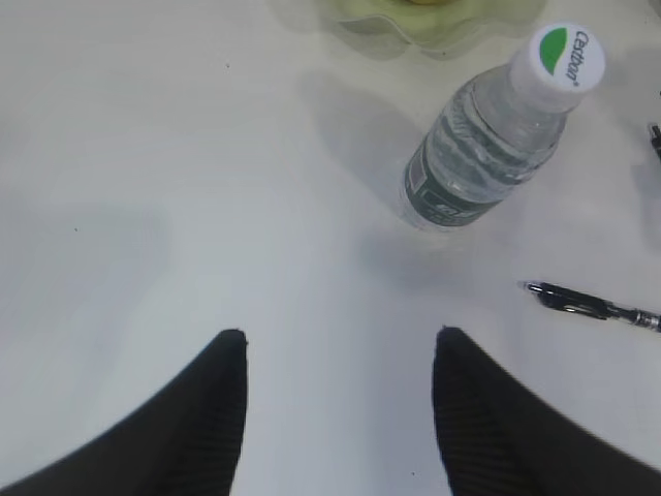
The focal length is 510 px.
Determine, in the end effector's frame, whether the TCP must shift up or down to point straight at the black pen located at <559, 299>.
Down.
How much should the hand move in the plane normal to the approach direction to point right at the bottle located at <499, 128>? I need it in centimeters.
Right 7.2 cm / up 3.4 cm.
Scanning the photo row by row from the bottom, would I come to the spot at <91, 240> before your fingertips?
No.
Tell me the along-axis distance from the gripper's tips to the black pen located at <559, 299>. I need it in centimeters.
20.8 cm.
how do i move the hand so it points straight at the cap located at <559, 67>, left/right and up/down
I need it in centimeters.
Right 8.3 cm / up 6.1 cm.
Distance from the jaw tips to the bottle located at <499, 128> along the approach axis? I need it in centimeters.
12.9 cm.
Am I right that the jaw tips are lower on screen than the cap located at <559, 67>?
Yes.
